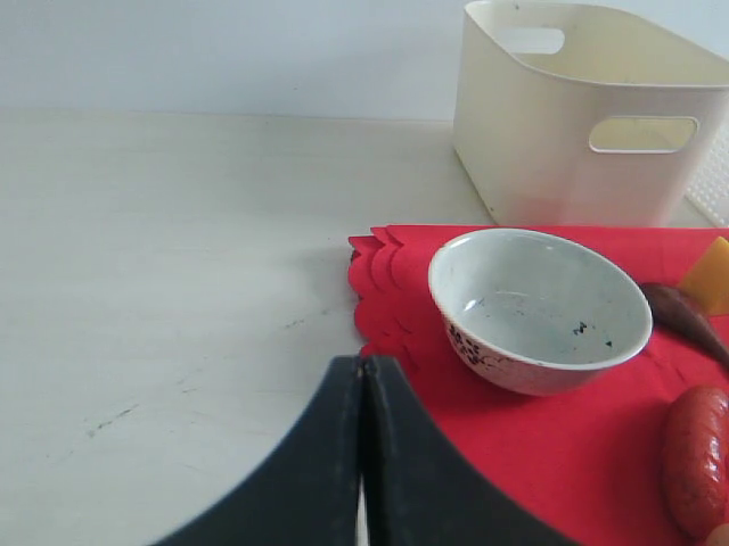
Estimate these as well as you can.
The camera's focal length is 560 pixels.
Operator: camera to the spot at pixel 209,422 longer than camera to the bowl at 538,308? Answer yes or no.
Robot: no
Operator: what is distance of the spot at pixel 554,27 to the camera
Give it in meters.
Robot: about 0.576 meters
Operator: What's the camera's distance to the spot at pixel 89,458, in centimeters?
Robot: about 29.3 centimeters
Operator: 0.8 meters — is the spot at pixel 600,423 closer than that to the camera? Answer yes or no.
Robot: yes
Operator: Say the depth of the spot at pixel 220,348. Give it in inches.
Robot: about 14.1 inches
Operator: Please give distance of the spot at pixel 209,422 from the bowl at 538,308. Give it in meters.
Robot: about 0.217 meters
